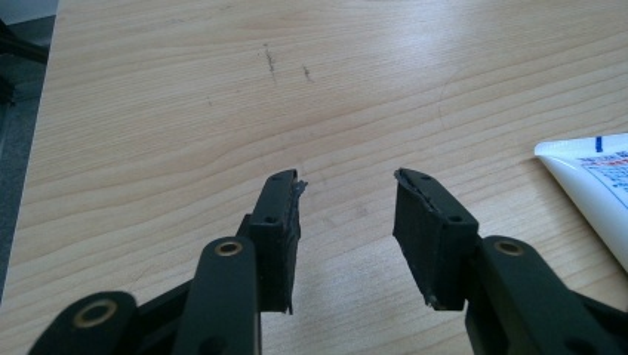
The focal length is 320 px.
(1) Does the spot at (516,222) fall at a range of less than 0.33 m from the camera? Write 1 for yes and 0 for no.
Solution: 1
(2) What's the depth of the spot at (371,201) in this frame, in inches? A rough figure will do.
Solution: 6
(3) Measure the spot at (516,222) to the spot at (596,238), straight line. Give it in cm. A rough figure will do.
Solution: 3
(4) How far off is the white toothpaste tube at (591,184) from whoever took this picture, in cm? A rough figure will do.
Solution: 14
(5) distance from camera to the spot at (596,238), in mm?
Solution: 142
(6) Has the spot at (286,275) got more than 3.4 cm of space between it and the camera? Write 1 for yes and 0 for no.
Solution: 1
